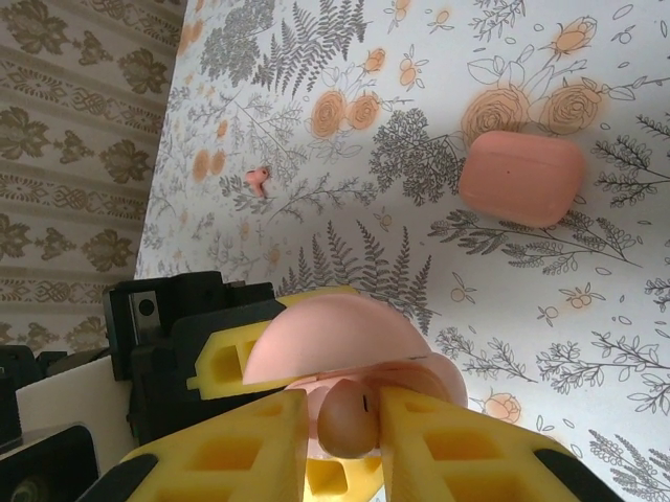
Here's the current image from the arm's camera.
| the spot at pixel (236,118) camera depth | 18 inches |
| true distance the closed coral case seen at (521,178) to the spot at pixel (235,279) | 11 inches |
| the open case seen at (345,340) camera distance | 3 inches |
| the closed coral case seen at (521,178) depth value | 8 inches |
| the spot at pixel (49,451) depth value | 4 inches |
